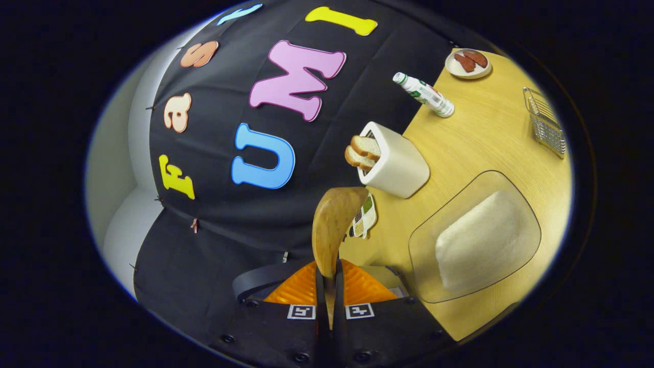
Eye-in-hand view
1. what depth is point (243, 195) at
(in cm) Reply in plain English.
Seen from the camera, point (243, 195) lies at a depth of 80.9 centimeters.
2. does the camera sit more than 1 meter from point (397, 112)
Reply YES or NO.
NO
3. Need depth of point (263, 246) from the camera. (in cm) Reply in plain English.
From where the picture was taken, point (263, 246) is about 97.7 centimeters away.
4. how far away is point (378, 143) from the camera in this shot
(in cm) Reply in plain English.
From where the picture was taken, point (378, 143) is about 38.8 centimeters away.
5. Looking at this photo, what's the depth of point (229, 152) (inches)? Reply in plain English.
Point (229, 152) is at a depth of 26.2 inches.
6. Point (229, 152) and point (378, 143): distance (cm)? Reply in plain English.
The distance from point (229, 152) to point (378, 143) is 66.0 centimeters.
